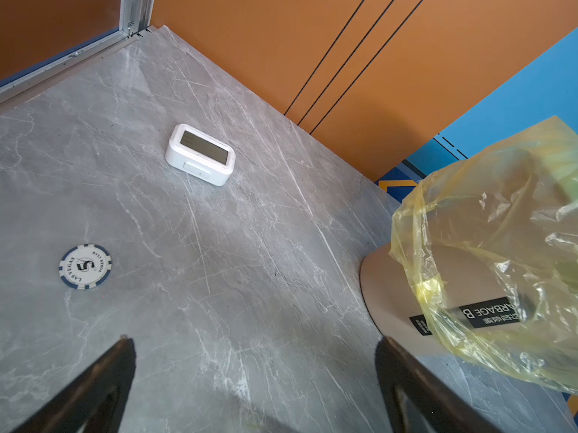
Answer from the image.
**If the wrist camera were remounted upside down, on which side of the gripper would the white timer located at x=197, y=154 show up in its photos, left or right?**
right

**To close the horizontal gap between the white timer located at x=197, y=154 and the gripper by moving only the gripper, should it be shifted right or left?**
left

